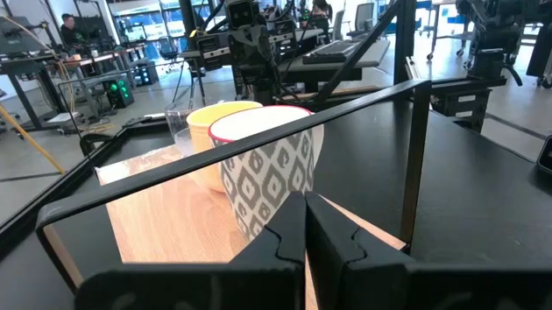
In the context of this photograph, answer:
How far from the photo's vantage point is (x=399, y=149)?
480 millimetres

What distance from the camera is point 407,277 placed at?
0.119 ft

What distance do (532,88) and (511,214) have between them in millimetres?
4395

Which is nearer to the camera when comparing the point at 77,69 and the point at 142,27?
the point at 77,69

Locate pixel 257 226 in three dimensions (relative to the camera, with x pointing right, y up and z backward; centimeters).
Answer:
(-1.6, -5.9, -23.5)

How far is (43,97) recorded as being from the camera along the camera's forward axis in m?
4.177

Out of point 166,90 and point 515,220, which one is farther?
point 166,90

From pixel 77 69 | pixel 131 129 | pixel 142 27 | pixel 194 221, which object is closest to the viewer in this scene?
pixel 194 221

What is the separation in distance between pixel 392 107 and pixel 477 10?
38.3 cm

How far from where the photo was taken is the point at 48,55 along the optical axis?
140.81 inches

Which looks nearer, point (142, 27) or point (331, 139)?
point (331, 139)

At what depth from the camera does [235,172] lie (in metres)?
0.212

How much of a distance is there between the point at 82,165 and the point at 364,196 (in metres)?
0.535

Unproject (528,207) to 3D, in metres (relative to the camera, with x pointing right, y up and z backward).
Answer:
(0.284, -0.060, -0.312)

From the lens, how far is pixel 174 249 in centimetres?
25.5

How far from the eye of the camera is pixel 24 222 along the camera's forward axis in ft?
1.343

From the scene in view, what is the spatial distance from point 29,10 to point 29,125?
1.572 m

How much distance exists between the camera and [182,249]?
255 mm

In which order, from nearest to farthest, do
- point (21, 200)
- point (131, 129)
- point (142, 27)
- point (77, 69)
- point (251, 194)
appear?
1. point (251, 194)
2. point (131, 129)
3. point (21, 200)
4. point (77, 69)
5. point (142, 27)

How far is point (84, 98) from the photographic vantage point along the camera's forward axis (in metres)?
4.358

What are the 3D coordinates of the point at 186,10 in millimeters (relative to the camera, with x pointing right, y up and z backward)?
(-371, 596, -1172)

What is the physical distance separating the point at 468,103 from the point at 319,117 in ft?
2.716

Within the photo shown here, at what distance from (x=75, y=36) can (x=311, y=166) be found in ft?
17.043
